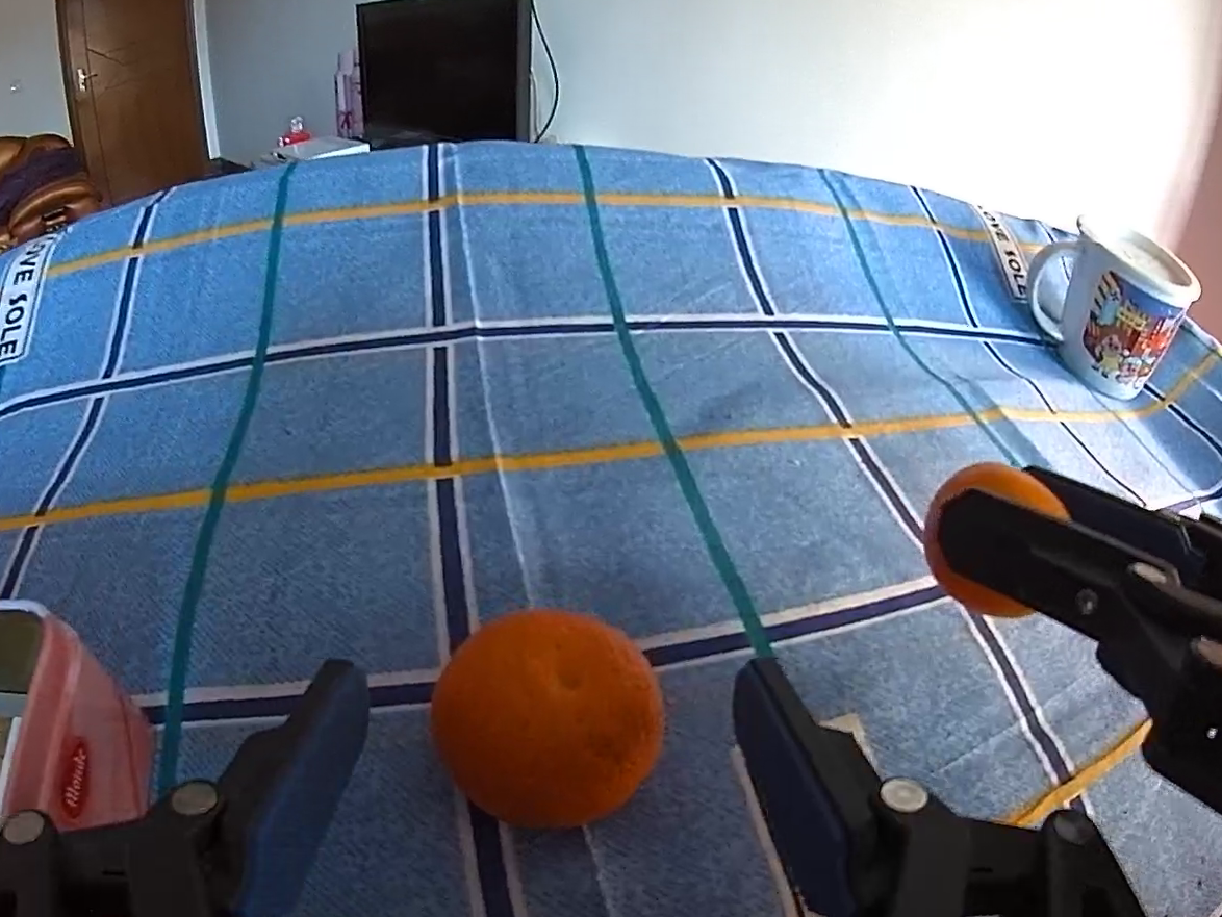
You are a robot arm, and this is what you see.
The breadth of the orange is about 1.8 inches.
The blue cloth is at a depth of 9.7 inches.
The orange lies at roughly 4.4 inches from the camera.
